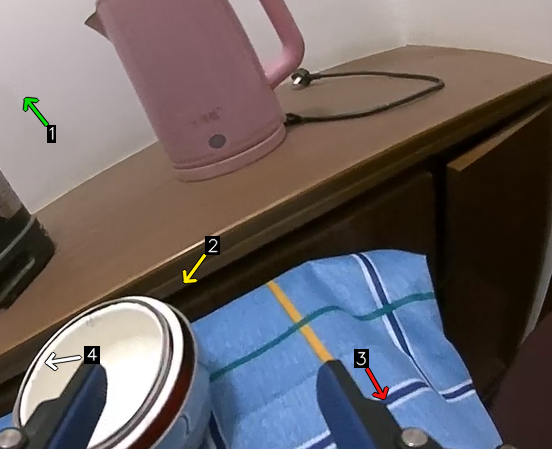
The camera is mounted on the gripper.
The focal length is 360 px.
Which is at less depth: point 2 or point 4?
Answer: Point 4.
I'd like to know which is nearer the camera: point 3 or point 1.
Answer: Point 3.
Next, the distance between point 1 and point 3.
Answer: ~64.5 cm.
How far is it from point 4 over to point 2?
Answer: ~12.2 cm.
